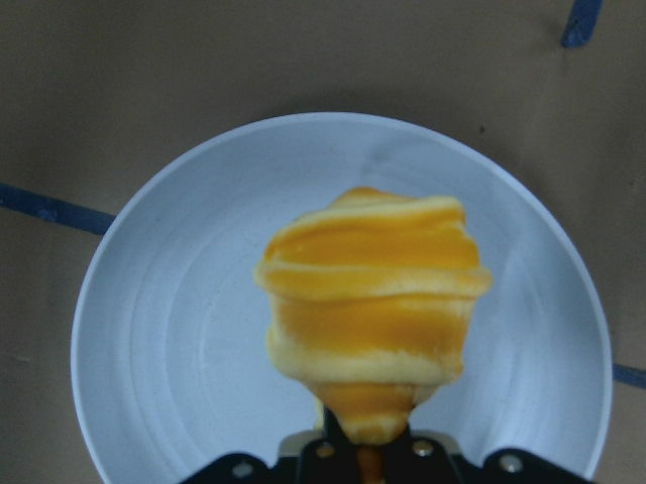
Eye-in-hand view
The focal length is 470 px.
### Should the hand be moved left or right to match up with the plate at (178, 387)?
Left

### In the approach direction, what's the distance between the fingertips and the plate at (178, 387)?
1.6 inches

